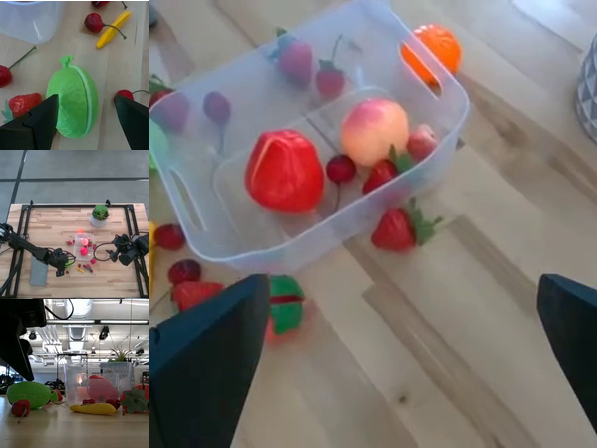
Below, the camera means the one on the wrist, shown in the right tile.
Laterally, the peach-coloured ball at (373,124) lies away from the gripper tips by 14 mm to the left.
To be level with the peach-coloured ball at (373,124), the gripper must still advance 214 mm.
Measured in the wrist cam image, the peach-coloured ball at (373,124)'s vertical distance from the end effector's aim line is 17 mm up.
